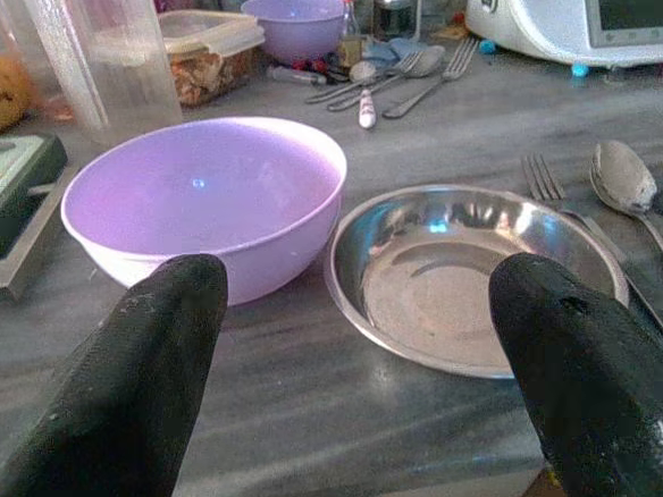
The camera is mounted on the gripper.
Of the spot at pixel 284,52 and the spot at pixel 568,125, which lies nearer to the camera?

The closer one is the spot at pixel 568,125.

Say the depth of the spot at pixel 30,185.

Close to 33.3 cm.

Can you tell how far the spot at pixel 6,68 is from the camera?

Estimated at 44.6 cm.

